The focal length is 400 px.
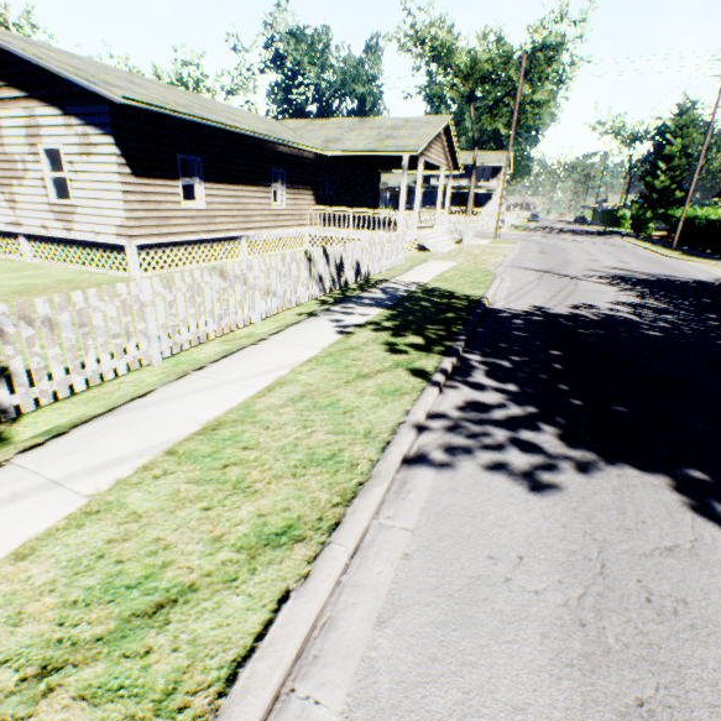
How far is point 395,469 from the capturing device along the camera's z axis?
3.89 meters

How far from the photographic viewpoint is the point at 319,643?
242 cm

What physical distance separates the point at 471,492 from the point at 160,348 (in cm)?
490

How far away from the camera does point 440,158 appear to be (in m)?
22.3

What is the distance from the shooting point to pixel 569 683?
7.41 ft

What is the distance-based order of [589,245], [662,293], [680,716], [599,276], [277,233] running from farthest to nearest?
[589,245]
[277,233]
[599,276]
[662,293]
[680,716]

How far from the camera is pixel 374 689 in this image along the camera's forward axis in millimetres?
2202

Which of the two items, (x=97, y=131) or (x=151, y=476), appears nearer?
(x=151, y=476)

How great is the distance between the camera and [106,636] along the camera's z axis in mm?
2293

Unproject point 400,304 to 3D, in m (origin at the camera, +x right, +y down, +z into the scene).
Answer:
(0.99, -1.39, 9.76)

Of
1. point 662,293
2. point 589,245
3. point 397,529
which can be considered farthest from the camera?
point 589,245

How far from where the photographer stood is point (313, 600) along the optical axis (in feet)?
8.33

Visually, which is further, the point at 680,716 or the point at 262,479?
the point at 262,479

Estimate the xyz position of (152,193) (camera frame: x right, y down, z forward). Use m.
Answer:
(-6.18, -4.98, 11.72)

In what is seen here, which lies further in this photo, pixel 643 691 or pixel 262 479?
pixel 262 479

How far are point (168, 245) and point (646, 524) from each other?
13.7 meters

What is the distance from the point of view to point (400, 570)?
9.51 ft

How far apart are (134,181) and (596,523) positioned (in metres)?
13.1

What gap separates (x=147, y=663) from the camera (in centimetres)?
217

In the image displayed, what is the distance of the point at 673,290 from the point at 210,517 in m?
16.7

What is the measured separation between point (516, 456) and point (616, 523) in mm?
1057

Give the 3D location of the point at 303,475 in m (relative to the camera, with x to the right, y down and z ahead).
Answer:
(-0.52, 1.05, 3.65)

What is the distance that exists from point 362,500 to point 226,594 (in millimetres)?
1238
